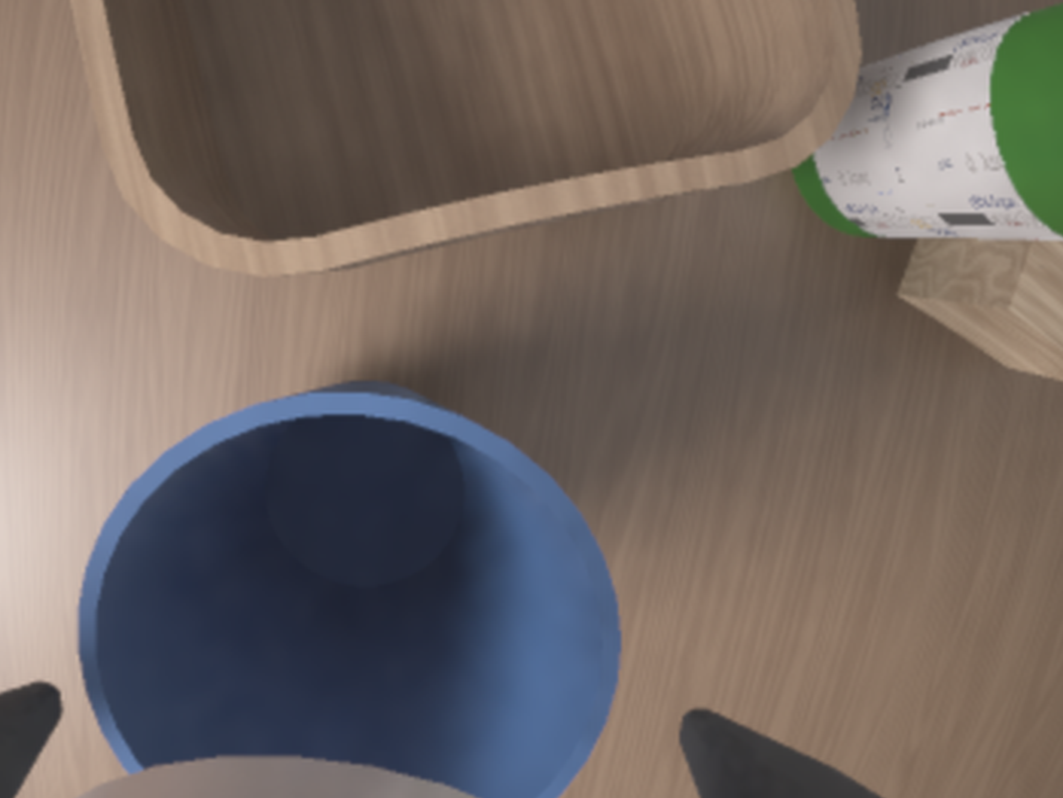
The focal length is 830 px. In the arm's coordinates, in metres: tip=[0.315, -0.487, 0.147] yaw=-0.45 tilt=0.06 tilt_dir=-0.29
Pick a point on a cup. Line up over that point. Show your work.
Cup: pixel (354, 601)
Where the gripper would land: (373, 528)
Gap right in the picture ~ -0.004 m
Gap up in the picture ~ -0.016 m
Picture right, in the arm's axes = (cos(yaw), sin(yaw)) = (cos(-0.45), sin(-0.45)) = (0.900, -0.435)
Picture up, in the arm's axes = (-sin(yaw), cos(yaw)) = (0.435, 0.900)
Move = gap right * picture right + gap up * picture up = -0.004 * (0.900, -0.435) + (-0.016) * (0.435, 0.900) = (-0.011, -0.013) m
Target = tip + move = (0.315, -0.487) + (-0.011, -0.013) = (0.304, -0.500) m
Length of the move = sqrt((-0.011)**2 + (-0.013)**2) = 0.017 m
Lined up to begin with (within 0.02 m)? 0.017 < 0.02, so yes
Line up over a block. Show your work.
Block: pixel (1040, 303)
Where the gripper would land: (373, 528)
Gap right in the picture ~ 0.163 m
Gap up in the picture ~ 0.076 m
Picture right, in the arm's axes = (cos(yaw), sin(yaw)) = (cos(-0.45), sin(-0.45)) = (0.900, -0.435)
Picture up, in the arm's axes = (-sin(yaw), cos(yaw)) = (0.435, 0.900)
Move = gap right * picture right + gap up * picture up = 0.163 * (0.900, -0.435) + 0.076 * (0.435, 0.900) = (0.180, -0.003) m
Target = tip + move = (0.315, -0.487) + (0.180, -0.003) = (0.495, -0.490) m
Length of the move = sqrt(0.180**2 + (-0.003)**2) = 0.180 m
Lined up to begin with (within 0.02 m)? 0.180 >= 0.02, so no
